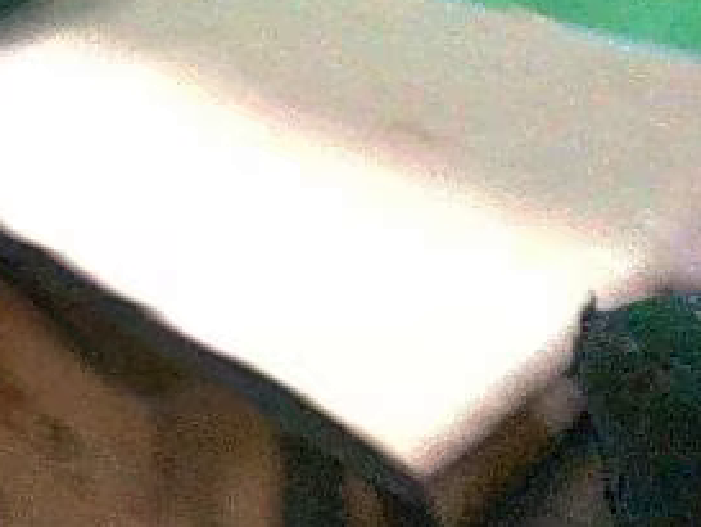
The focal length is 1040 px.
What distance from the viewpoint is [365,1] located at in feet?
1.78

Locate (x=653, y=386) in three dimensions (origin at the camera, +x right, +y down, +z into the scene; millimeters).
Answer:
(24, 10, 90)

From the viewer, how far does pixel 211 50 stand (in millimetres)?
476

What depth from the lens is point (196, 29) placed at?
49.8 centimetres

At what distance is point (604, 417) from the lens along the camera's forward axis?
0.327 feet

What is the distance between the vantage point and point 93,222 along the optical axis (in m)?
0.34

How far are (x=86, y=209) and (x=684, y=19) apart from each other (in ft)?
0.98

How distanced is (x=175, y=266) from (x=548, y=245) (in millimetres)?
117

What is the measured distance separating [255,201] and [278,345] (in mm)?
83

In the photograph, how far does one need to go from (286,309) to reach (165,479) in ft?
1.02

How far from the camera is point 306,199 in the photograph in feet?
1.19

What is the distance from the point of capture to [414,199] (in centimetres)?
36.6

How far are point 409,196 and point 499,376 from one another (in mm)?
97

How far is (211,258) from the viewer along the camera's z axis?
326 mm

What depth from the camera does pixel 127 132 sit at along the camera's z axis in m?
0.40

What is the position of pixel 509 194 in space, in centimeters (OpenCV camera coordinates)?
(5.3, -2.4, 36.9)

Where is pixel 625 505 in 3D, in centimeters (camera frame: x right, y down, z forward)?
(2.4, 2.2, 9.8)
